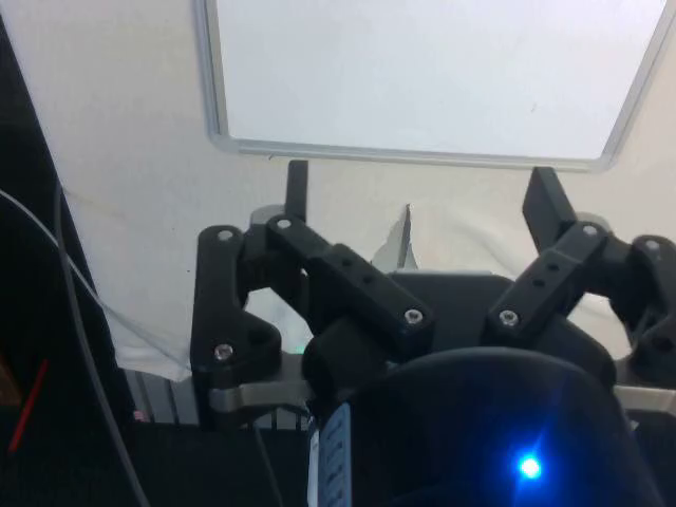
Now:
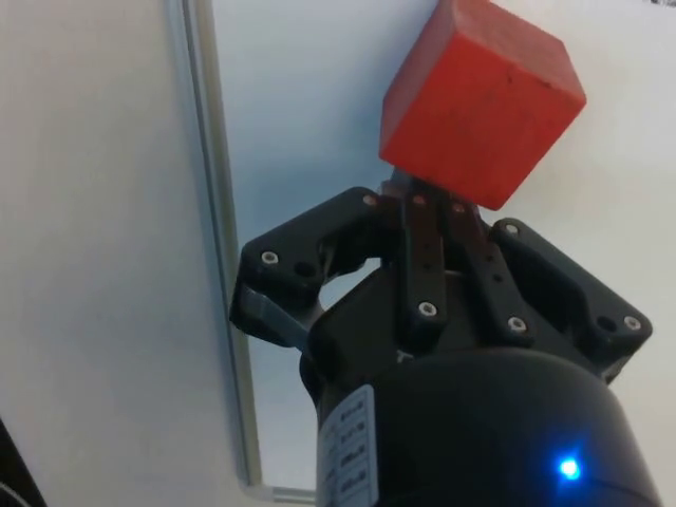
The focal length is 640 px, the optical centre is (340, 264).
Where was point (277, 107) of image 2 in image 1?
out of view
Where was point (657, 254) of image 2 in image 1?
out of view
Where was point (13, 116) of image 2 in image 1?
out of view
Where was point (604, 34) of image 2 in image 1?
out of view
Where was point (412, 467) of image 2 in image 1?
on the gripper
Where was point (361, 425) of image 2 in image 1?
on the gripper
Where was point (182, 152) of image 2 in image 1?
out of view
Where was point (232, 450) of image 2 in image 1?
[200, 105]
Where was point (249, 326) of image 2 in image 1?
on the gripper
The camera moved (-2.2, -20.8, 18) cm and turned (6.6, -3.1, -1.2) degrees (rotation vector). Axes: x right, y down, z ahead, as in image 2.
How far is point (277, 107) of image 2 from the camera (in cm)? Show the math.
In image 1: out of view, so can't triangulate
Estimated depth ≈ 27.0 cm
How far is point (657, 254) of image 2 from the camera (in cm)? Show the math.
In image 1: out of view, so can't triangulate
Estimated depth ≈ 29.7 cm
